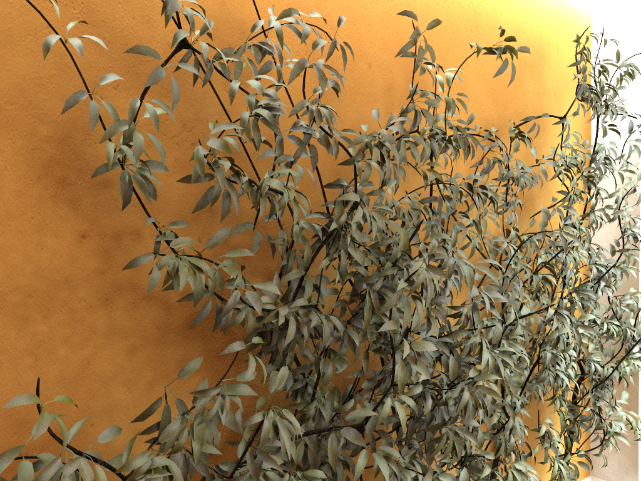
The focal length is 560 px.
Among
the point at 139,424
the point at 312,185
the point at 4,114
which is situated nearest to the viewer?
the point at 4,114

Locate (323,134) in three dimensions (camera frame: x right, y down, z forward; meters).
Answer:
(0.01, -0.29, 1.52)

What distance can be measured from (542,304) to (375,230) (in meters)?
1.22

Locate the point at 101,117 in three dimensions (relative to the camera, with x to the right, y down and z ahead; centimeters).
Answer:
(-56, -31, 142)

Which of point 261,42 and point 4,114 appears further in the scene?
point 261,42

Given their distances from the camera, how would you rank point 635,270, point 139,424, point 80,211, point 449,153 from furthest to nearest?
point 635,270 → point 449,153 → point 139,424 → point 80,211

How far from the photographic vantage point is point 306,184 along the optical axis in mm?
1825

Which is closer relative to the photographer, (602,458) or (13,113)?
(13,113)

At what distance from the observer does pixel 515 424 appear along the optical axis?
6.45 ft

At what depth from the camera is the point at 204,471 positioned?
128 cm

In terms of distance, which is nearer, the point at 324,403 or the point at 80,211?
the point at 80,211

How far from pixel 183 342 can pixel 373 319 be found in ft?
1.78

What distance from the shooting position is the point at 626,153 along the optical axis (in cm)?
290

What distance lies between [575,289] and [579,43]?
1.09m

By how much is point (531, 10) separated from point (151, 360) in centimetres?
235

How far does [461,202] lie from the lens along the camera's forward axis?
2109mm

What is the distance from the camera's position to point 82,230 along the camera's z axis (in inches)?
54.7

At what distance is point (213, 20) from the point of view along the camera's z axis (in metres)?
1.61

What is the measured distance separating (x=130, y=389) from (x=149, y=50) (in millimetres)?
859

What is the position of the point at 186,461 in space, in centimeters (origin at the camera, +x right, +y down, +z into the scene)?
(-31, 51, 129)

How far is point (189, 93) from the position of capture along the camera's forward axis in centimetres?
156

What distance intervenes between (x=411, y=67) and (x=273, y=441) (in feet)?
5.01

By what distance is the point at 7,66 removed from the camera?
4.21ft
